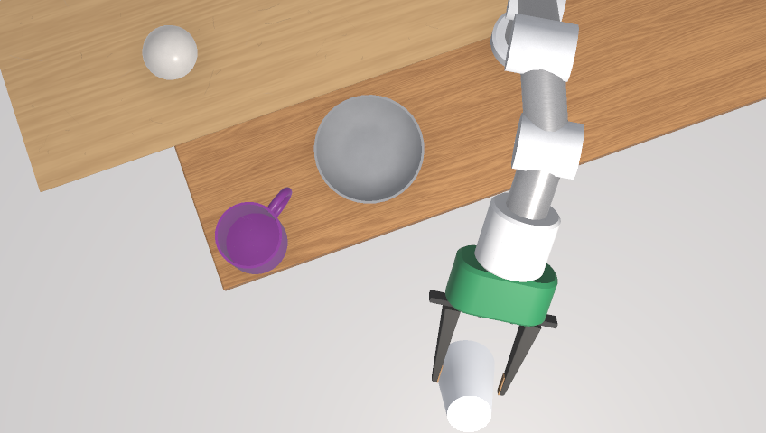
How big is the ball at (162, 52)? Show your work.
True size ≈ 6.5 cm
Endpoints: (143, 52), (197, 52)
Size in the image = 197 − 143 = 54 px
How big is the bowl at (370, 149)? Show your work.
True size ≈ 13.3 cm
Endpoints: (314, 149), (424, 149)
Size in the image = 424 − 314 = 110 px
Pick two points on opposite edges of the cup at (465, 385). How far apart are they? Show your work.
True size ≈ 5.7 cm
Endpoints: (439, 384), (492, 387)
Size in the image = √((492 − 439)² + (387 − 384)²) = 53 px
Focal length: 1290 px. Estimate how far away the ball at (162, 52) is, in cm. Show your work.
Depth = focal length × true size ÷ size in the image = 1290 × 6.5 ÷ 54 = 155.3 cm
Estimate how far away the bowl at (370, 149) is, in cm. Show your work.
Depth = focal length × true size ÷ size in the image = 1290 × 13.3 ÷ 110 = 156.0 cm
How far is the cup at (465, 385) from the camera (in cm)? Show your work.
Depth = focal length × true size ÷ size in the image = 1290 × 5.7 ÷ 53 = 138.7 cm
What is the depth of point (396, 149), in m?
1.60
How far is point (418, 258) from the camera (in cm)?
219.4
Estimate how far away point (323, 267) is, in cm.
219.2
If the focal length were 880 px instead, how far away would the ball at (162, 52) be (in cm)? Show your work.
Depth = focal length × true size ÷ size in the image = 880 × 6.5 ÷ 54 = 105.9 cm
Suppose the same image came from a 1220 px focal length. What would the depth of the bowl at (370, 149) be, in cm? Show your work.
Depth = focal length × true size ÷ size in the image = 1220 × 13.3 ÷ 110 = 147.5 cm
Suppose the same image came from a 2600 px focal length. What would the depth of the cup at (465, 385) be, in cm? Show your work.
Depth = focal length × true size ÷ size in the image = 2600 × 5.7 ÷ 53 = 279.6 cm
